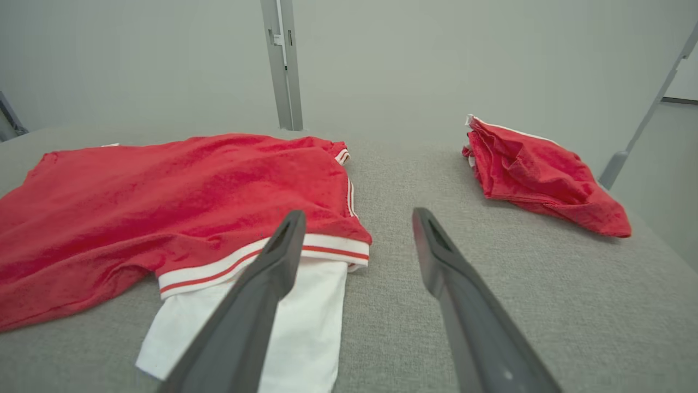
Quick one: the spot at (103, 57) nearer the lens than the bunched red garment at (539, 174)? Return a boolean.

False

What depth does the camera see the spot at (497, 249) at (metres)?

Approx. 0.247 m.

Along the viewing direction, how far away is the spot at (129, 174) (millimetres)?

Approx. 282 mm.

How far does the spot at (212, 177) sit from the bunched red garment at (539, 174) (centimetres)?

Approx. 32.6 cm.

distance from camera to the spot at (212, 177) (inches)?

Approx. 10.5 in.

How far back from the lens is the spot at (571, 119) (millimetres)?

Approx. 716 mm.

